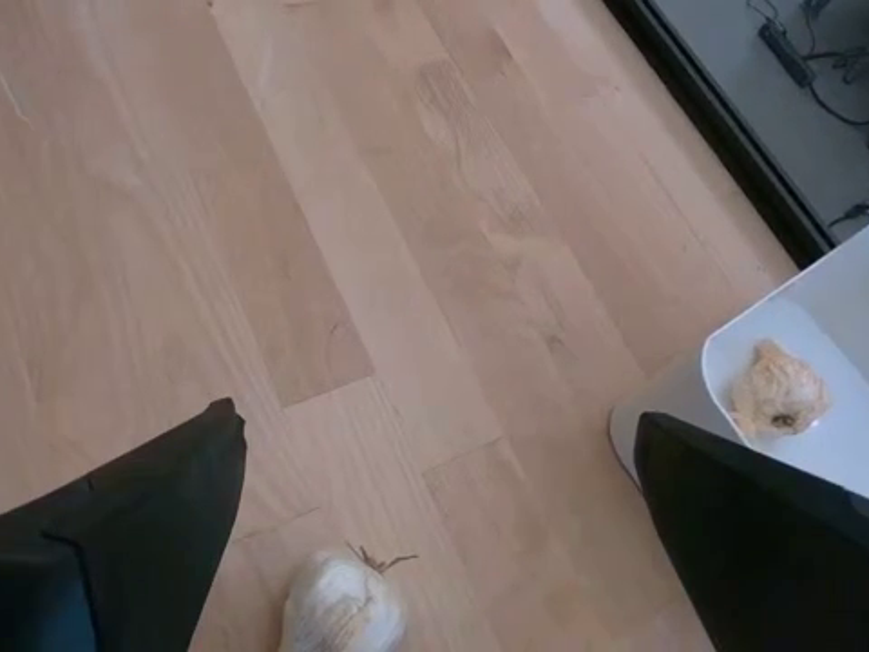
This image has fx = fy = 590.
Distance from the claw tips to the whitish garlic bulb at [783, 399] is estimated at 10 in.
